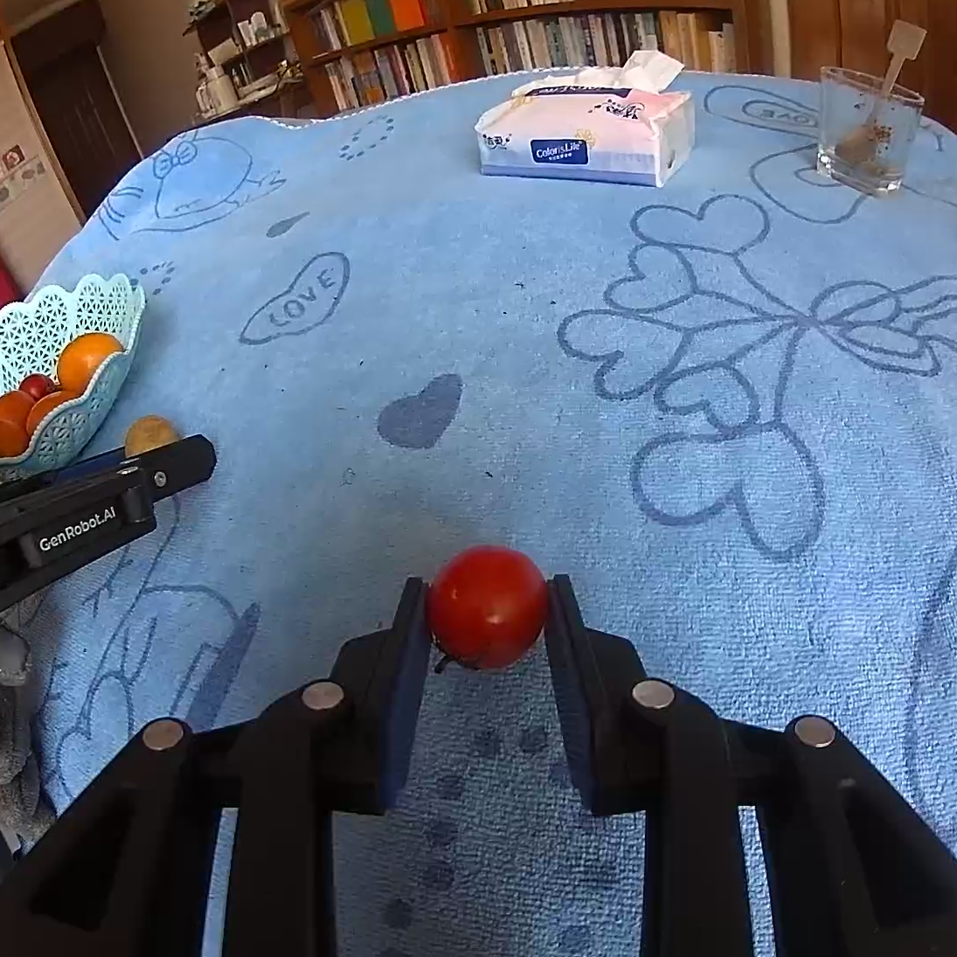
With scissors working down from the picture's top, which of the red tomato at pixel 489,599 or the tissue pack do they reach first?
the tissue pack
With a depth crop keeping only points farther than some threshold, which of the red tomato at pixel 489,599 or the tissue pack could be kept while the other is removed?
the tissue pack
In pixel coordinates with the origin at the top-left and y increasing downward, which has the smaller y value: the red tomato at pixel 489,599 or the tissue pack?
the tissue pack
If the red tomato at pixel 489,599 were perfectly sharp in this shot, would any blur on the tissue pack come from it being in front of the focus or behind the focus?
behind the focus
